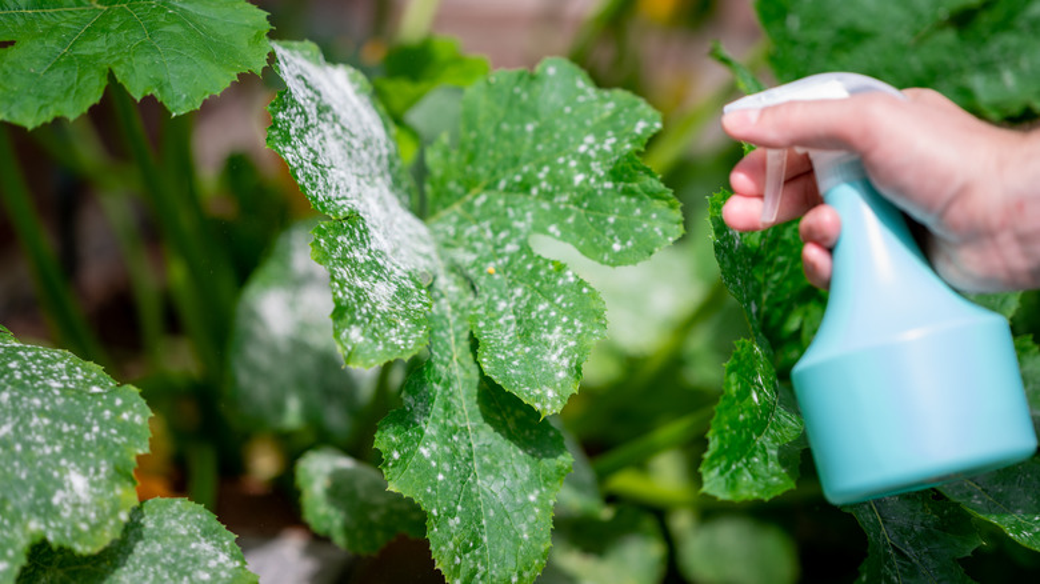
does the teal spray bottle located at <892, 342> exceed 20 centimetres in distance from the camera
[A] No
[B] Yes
[B] Yes
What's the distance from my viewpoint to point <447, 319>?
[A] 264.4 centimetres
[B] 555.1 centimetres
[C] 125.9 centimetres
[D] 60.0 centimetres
[D] 60.0 centimetres
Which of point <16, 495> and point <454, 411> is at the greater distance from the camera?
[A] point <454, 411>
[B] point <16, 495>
[A] point <454, 411>
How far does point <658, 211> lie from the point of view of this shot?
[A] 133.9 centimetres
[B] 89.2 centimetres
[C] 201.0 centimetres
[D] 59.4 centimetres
[D] 59.4 centimetres
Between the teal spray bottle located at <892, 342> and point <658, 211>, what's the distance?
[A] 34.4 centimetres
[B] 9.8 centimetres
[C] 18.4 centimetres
[C] 18.4 centimetres
